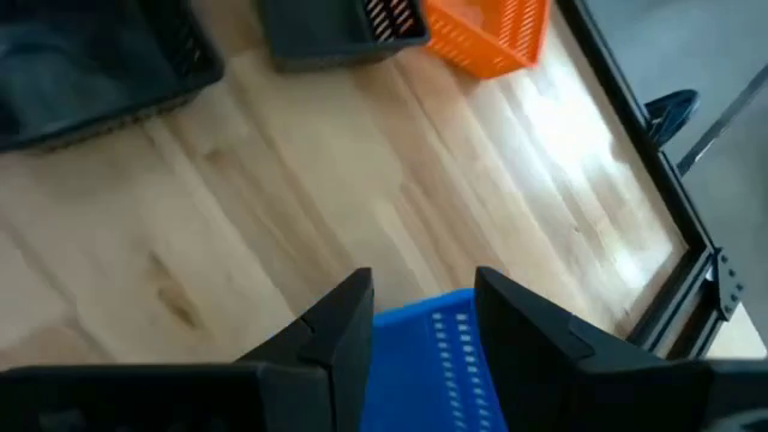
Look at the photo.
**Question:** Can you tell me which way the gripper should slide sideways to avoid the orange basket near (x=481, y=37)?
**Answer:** left

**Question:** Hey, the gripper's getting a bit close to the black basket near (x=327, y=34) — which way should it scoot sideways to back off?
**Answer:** right

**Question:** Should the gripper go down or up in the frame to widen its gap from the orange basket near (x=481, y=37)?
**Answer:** down

